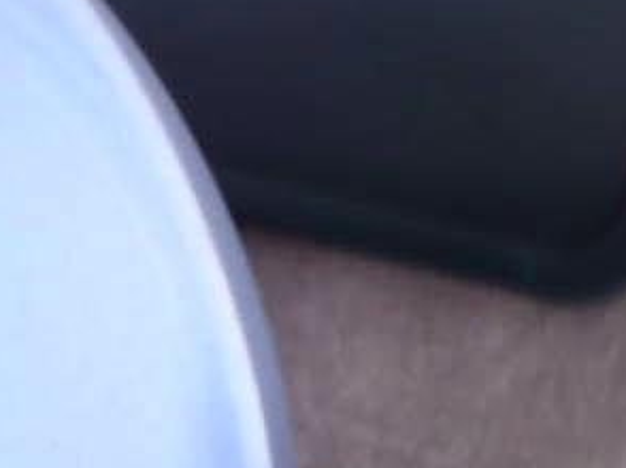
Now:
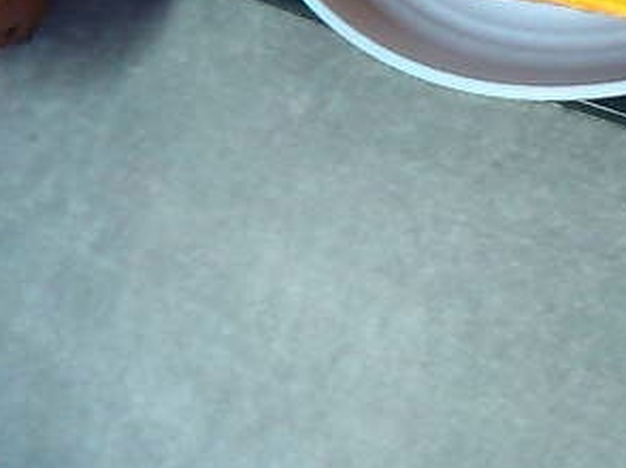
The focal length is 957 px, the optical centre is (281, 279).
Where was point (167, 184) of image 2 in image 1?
out of view
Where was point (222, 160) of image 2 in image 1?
out of view
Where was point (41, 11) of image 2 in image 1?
out of view
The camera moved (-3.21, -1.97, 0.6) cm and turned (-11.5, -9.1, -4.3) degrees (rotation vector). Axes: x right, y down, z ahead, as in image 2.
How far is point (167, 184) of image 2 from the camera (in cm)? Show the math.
Match in image 1: out of view, so can't triangulate
Depth by eye ≈ 30.0 cm
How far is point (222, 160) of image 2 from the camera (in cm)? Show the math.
Match in image 1: out of view, so can't triangulate
Depth by eye ≈ 29.3 cm
